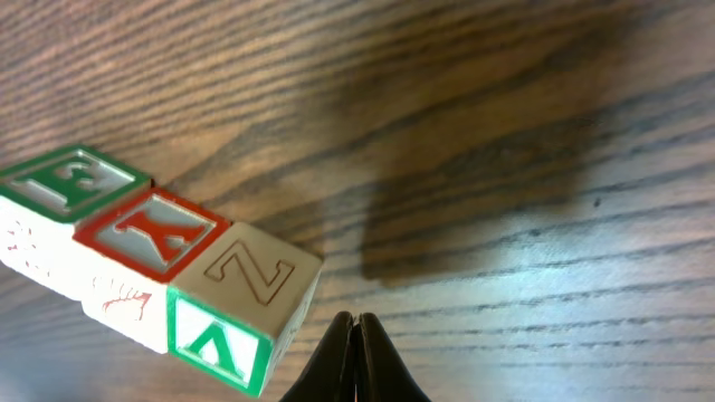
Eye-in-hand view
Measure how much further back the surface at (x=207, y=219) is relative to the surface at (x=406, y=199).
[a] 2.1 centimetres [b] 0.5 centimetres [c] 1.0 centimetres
a
